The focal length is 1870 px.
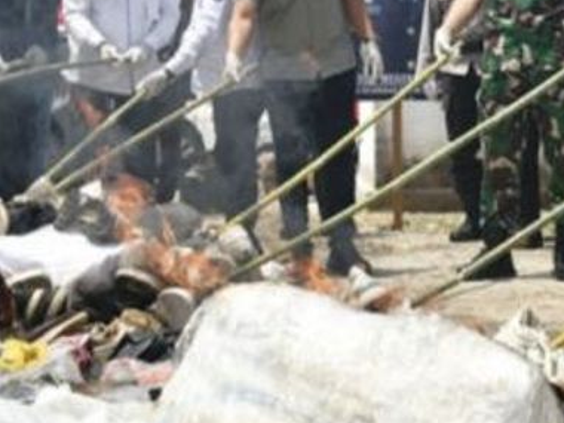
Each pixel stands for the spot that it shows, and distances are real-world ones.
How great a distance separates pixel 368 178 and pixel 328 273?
5686 mm

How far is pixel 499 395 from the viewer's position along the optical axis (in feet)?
9.94

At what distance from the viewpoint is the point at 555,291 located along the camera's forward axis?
7.76m

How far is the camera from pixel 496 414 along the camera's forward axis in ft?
9.88

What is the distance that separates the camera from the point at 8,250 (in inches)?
263

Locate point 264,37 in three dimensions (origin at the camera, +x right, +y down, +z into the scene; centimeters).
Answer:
(-8, -83, 893)

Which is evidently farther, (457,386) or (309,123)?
(309,123)

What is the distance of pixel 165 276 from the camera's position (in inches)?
256

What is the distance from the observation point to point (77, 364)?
5.63m

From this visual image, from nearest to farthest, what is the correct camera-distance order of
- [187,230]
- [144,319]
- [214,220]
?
[144,319], [187,230], [214,220]

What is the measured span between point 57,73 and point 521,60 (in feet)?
9.09

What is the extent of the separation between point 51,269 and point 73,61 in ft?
10.4

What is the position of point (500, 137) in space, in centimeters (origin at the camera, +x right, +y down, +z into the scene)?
(99, -33, 837)

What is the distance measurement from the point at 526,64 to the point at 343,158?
1098 mm

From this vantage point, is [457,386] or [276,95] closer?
[457,386]

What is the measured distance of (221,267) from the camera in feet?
22.5

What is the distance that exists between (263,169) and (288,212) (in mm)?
2013

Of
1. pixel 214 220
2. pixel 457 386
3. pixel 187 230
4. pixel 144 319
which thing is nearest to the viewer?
pixel 457 386

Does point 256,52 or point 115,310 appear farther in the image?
point 256,52

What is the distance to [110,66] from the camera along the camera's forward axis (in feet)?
31.8

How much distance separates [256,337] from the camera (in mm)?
3213

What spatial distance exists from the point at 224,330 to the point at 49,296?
322 centimetres

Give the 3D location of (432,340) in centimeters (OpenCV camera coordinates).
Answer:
(25, 22, 313)
